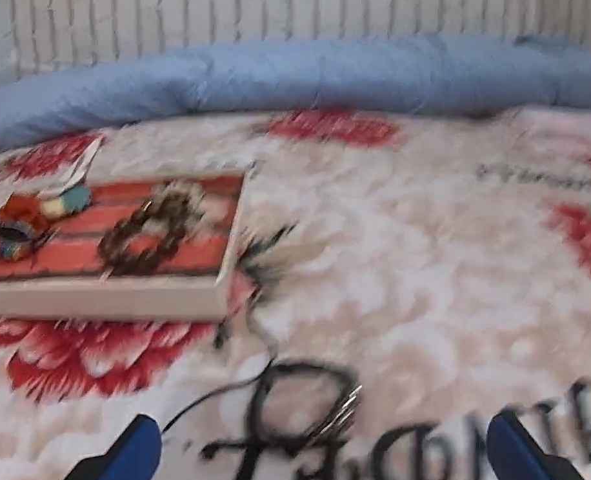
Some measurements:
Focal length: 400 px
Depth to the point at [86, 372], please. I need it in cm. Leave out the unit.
24.0
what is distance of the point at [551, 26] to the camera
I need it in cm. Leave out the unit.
100.7
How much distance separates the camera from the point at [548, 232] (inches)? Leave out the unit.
15.6
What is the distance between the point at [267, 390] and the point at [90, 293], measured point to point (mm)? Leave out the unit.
152
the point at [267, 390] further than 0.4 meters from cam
no
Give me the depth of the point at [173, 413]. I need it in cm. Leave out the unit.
21.4
